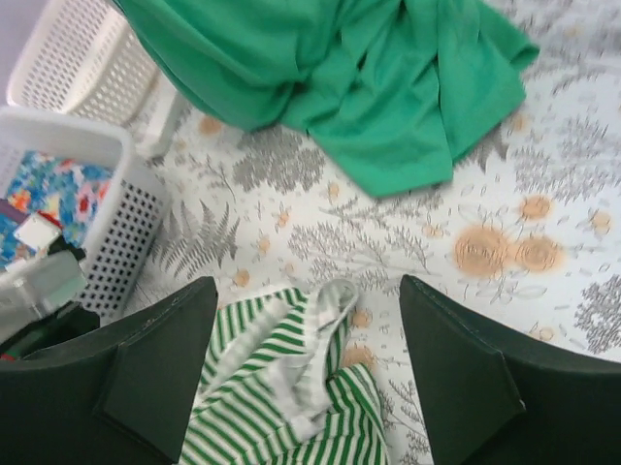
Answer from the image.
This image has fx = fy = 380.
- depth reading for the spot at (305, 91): 426 millimetres
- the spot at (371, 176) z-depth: 363 millimetres
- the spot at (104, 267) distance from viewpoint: 416 millimetres
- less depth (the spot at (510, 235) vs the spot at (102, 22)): the spot at (510, 235)
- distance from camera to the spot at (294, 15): 350 millimetres
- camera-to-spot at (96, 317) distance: 274 millimetres
